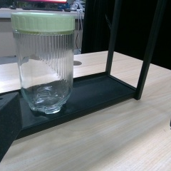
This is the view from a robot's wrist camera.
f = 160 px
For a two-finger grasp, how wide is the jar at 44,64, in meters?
0.07 meters
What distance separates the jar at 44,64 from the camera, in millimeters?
189 millimeters
